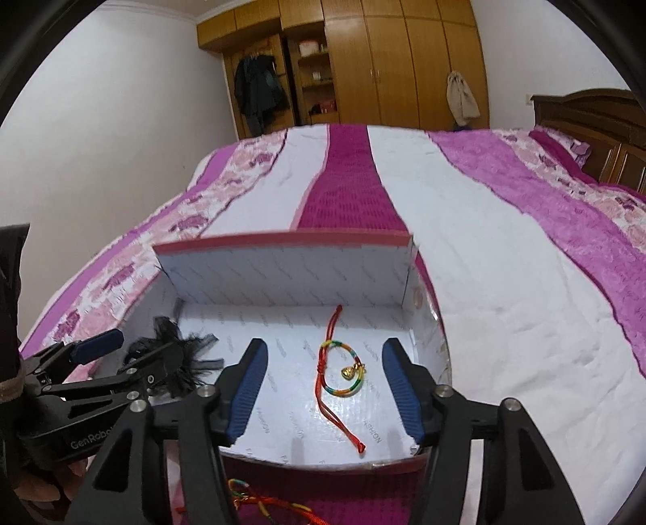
1. camera to the point at 163,188 distance pls
about 164.9 cm
2. Please determine whether the point at 496,263 is closer to the camera than the point at 223,178. (yes/no)
yes
3. I need to know which of the point at 430,236 and the point at 462,292 is farther from the camera.
the point at 430,236
